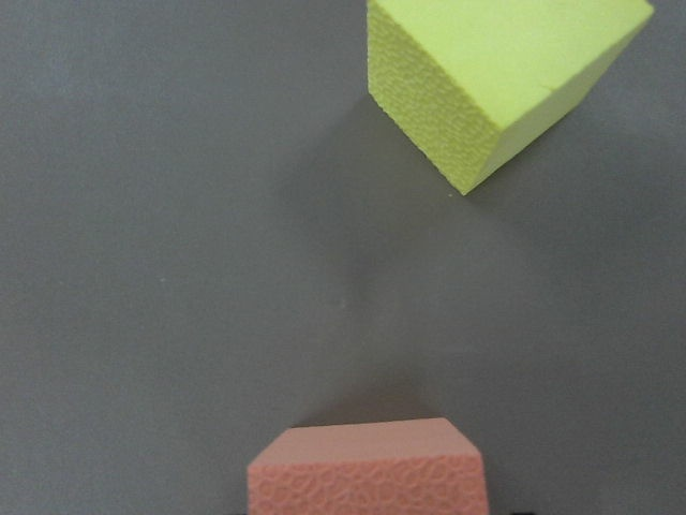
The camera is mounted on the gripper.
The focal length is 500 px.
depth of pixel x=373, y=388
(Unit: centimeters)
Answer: 19.4 centimeters
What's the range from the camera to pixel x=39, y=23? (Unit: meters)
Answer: 0.228 meters
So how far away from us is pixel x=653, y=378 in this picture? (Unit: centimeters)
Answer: 19.1 centimeters
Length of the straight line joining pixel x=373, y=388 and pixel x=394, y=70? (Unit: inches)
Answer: 4.7 inches
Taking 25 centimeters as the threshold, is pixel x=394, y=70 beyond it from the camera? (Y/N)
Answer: N
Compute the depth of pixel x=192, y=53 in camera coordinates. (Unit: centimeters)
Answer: 22.2 centimeters
